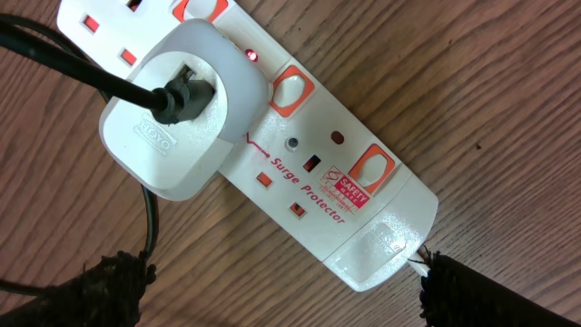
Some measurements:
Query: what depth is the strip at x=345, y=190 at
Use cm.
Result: 14.0
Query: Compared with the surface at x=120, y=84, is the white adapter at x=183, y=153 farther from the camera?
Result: yes
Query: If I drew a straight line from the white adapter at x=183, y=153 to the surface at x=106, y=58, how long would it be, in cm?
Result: 7.0
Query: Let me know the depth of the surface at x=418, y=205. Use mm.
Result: 143
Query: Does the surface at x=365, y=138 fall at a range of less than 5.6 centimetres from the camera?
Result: no
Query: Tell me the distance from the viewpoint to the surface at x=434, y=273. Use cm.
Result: 9.2
